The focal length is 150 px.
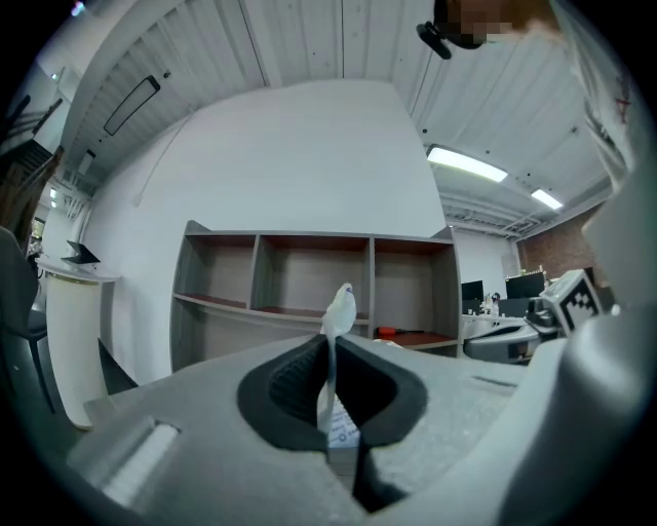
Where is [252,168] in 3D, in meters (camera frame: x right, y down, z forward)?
(-0.363, -0.436, 0.621)

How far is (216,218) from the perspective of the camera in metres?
0.57

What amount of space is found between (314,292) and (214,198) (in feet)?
2.09

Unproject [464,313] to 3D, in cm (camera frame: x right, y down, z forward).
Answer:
(243.8, 94.4, 219.8)

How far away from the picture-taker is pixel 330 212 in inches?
21.71

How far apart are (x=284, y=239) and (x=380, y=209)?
36.3 centimetres

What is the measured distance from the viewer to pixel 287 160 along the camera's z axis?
0.62m

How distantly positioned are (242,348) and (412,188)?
891 mm

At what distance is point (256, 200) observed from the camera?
578 millimetres

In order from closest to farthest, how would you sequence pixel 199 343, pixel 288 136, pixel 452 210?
pixel 199 343 < pixel 288 136 < pixel 452 210

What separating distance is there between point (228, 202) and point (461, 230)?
15.108 feet

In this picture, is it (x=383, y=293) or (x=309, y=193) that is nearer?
(x=383, y=293)

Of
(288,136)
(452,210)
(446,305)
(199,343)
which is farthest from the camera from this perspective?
(452,210)

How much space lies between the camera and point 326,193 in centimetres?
56.9

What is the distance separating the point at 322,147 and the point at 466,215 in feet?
12.34

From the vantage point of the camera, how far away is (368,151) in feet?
2.02

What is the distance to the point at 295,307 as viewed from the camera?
48.5cm

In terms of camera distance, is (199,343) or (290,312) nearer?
(290,312)

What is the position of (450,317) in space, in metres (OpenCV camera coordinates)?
(0.345, 0.161, 0.363)

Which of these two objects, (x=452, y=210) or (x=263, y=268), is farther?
(x=452, y=210)

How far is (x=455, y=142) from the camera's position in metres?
1.29

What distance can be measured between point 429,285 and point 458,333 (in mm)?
191

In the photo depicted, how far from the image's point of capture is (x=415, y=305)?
46.6 centimetres
